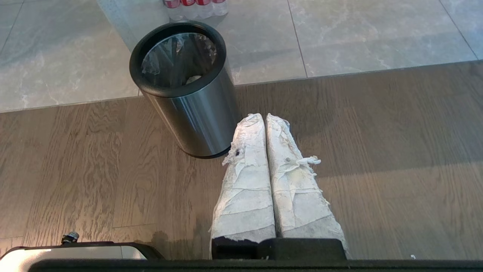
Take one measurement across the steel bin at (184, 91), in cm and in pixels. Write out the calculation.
Physical size: about 38.1 cm
Endpoints: (170, 23), (198, 157)
Size in pixels = sqrt((198 - 170)^2 + (157 - 23)^2) = 137 px
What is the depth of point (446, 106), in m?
0.824
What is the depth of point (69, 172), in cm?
78.6
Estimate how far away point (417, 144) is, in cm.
76.8
